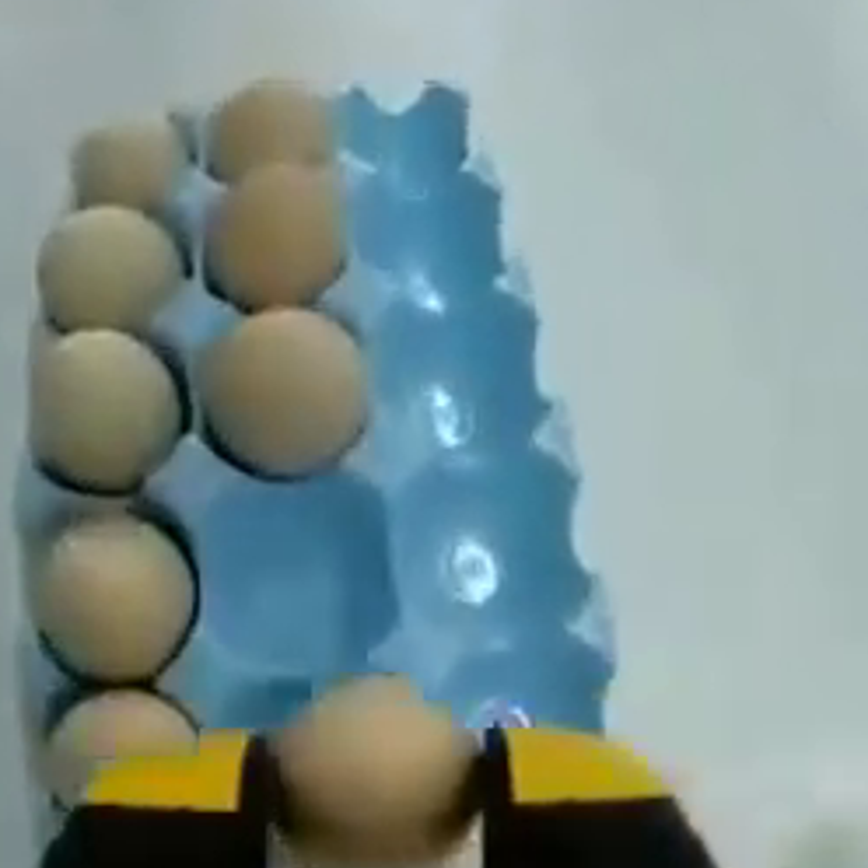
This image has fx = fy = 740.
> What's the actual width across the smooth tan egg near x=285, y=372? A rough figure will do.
Approx. 4 cm.
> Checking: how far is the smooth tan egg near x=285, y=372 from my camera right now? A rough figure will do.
Approx. 17 cm.
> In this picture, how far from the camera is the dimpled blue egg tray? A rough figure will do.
Approx. 17 cm.
